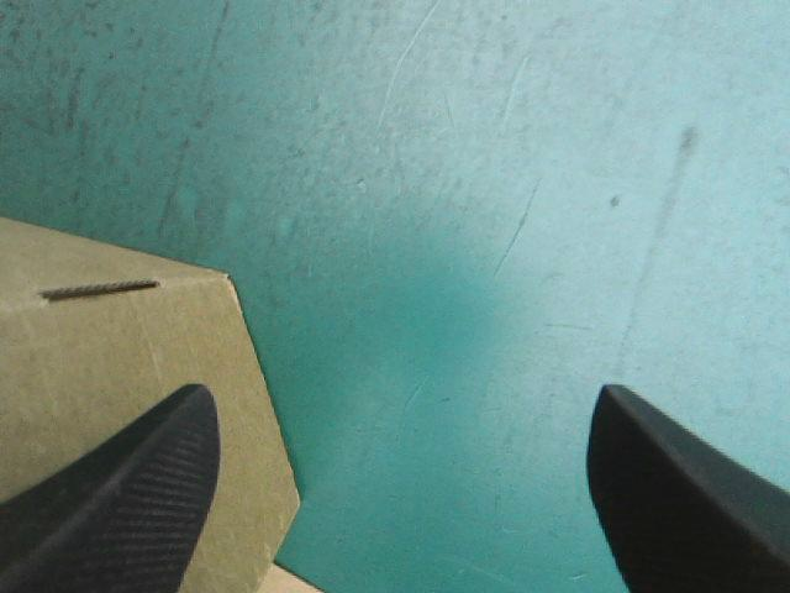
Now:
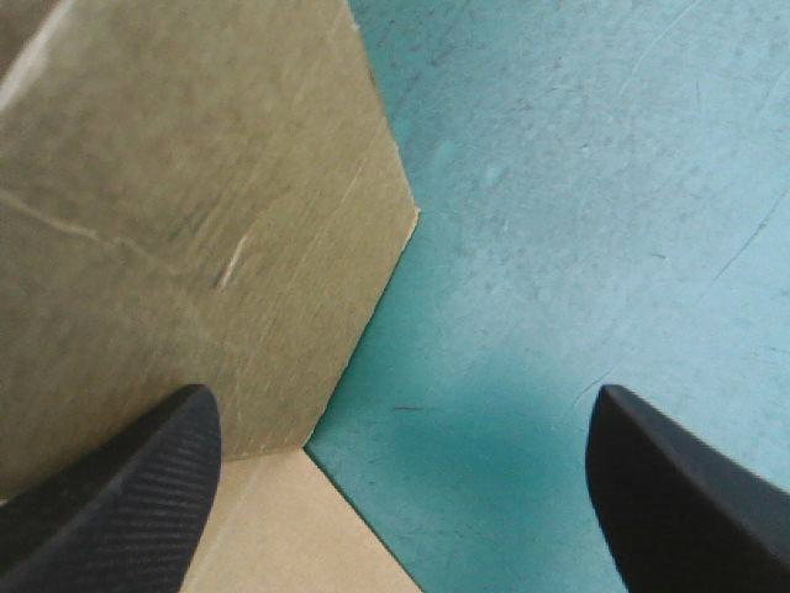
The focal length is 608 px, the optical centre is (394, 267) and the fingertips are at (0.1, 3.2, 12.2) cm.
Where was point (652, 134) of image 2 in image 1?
[416, 157]
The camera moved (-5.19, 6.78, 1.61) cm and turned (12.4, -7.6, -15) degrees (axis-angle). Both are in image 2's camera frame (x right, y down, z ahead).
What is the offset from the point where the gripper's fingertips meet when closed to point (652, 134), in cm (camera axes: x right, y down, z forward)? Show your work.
In image 1: (416, 157)
Lens distortion: small
With the camera's turn undone = (416, 157) rotated by (-12.4, 7.6, 15) degrees = (507, 308)
Shift in y = 308 - 134 = 174 px
Pixels from centre = 308 - 267 = 41 px
Depth = (focal length * move down - pixels from centre * move ahead) / shift = (608 * 6.78 - 41 * 1.61) / 174 = (4122.24 - 66.01) / 174 = 4056.23 / 174 = 23.3 cm
Right of the camera = (x - centre x) * depth / focal length = (652 - 394) * 23.3 / 608 = 9.9 cm
Down from the camera = (y - centre y) * depth / focal length = (134 - 267) * 23.3 / 608 = -5.1 cm
From the fingertips = (right, down, depth) - fingertips = (9.9, -5.1, 23.3) - (0.1, 3.2, 12.2) = (9.8, -8.3, 11.1) cm
Between the fingers? no
